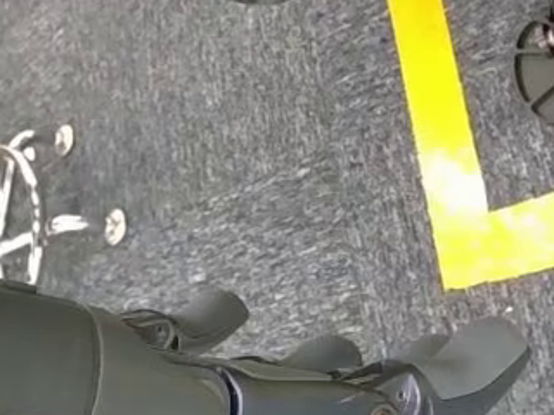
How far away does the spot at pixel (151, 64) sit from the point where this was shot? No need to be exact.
97 centimetres

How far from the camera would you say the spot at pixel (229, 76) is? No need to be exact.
86 centimetres

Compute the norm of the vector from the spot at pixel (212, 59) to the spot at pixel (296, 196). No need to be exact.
22 centimetres

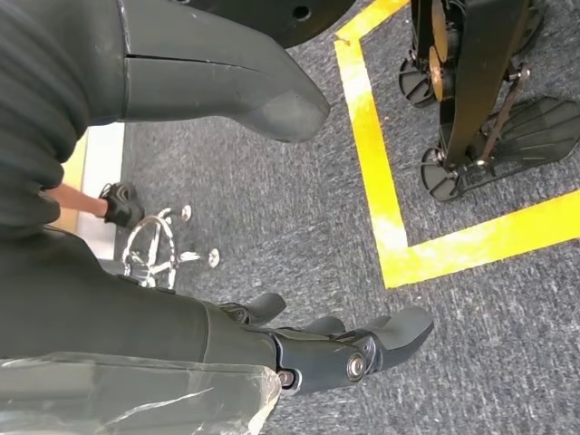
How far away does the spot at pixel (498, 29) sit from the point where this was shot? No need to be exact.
28 centimetres

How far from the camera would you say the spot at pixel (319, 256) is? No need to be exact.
75 centimetres

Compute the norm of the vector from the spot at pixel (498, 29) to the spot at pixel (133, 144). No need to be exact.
135 centimetres

